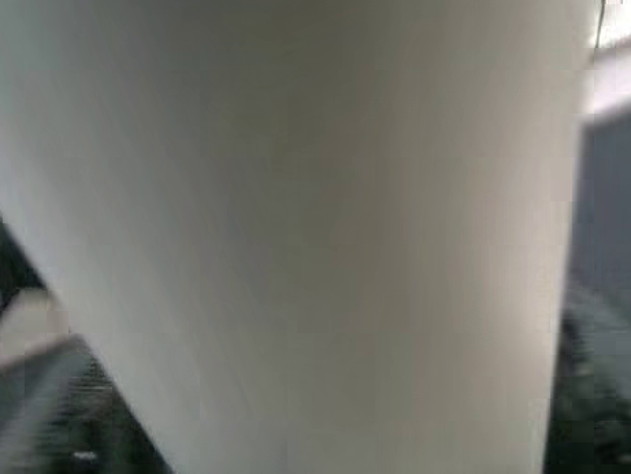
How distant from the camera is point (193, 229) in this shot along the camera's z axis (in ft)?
0.150

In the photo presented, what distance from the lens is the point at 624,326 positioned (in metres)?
0.066

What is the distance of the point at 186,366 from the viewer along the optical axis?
2.25 inches

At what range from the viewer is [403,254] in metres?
0.049

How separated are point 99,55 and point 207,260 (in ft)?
0.061

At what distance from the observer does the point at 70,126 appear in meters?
0.042

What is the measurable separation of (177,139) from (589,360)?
0.053 meters

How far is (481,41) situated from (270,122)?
0.017 meters

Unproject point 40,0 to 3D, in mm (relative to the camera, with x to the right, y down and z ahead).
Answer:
(-19, -16, 36)

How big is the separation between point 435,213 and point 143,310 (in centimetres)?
2.9

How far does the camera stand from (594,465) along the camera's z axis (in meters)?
0.064

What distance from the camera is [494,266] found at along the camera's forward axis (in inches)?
2.13

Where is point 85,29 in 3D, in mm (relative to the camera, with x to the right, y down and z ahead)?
(-16, -14, 37)

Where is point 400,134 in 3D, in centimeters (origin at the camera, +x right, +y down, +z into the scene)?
(0.7, -0.8, 4.3)

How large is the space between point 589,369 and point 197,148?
0.051 metres

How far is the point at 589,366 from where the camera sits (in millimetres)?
65

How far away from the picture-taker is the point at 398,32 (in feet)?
0.131
